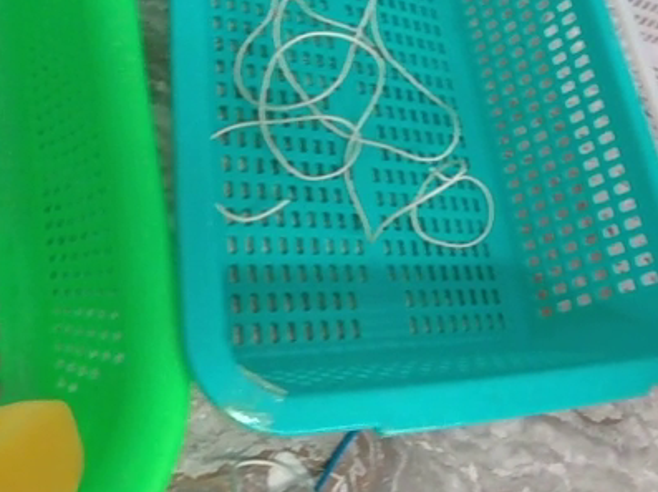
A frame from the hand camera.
the green basket near (12, 267) L/R = left
required lateral move for the teal basket near (322, 327) = left
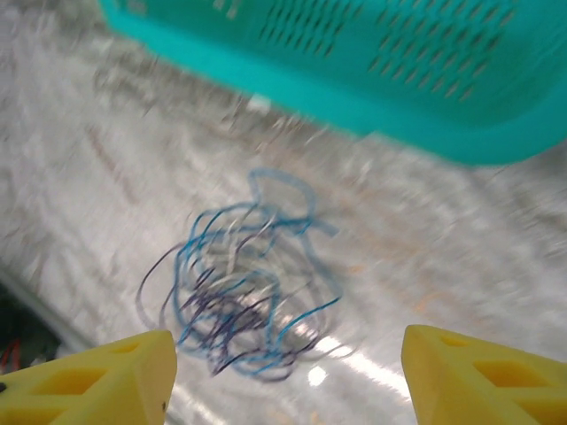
the teal basket near (459, 79) L/R = right
